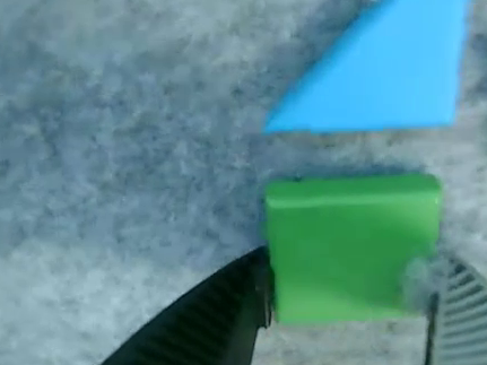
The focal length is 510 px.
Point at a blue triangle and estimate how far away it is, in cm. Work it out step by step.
Position in the image: (389, 75)
Opposite edges: (362, 15), (455, 101)
Apparent size = sqrt((455 - 362)^2 + (101 - 15)^2) = 127 px
Actual size: about 2.2 cm
Distance = focal length * actual size / apparent size = 510 * 2.2 / 127 = 8.8 cm
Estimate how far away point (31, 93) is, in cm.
9.8
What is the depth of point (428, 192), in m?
0.100
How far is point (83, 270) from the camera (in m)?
0.122
